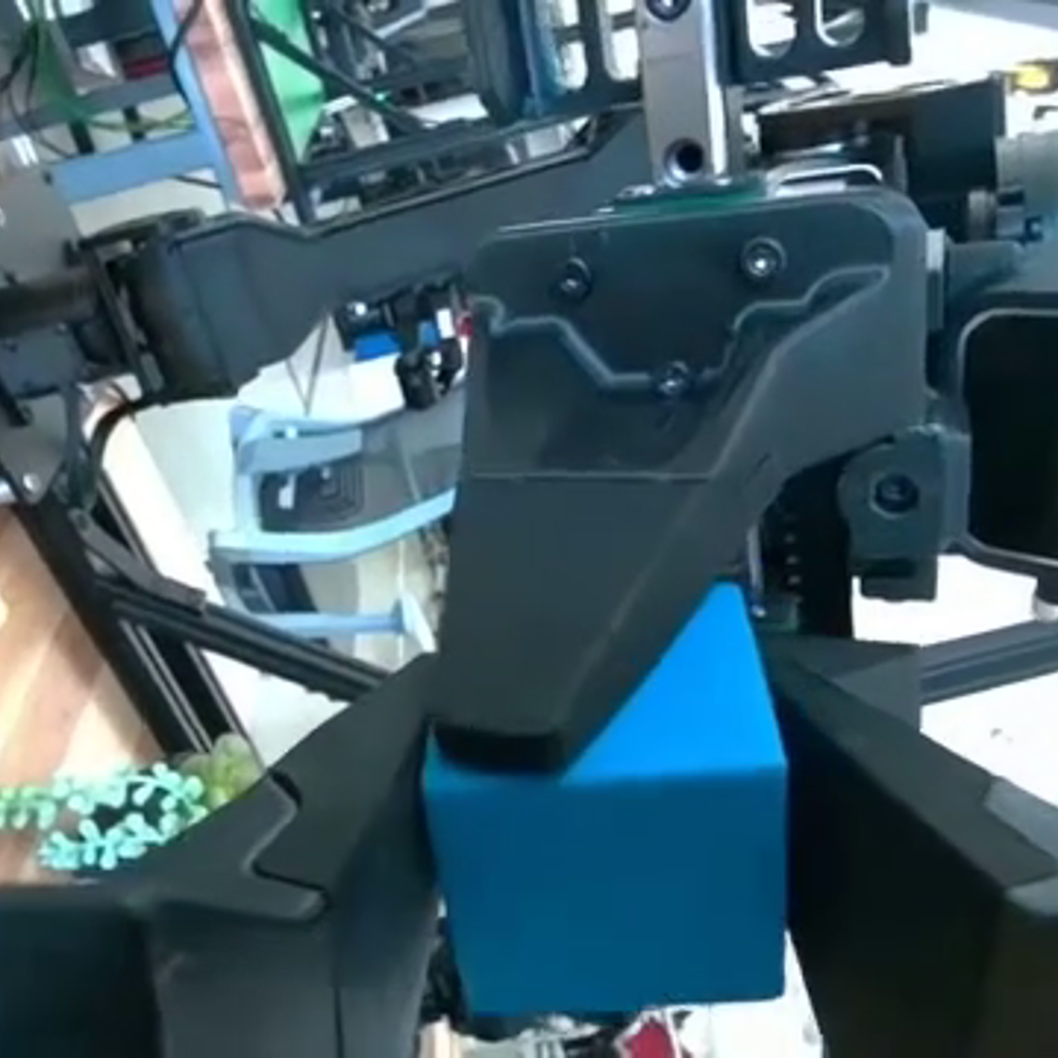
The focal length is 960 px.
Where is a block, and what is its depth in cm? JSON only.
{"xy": [606, 780], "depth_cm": 8.0}
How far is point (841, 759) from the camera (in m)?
0.08
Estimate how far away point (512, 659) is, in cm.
8.5
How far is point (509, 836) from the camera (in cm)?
8.1
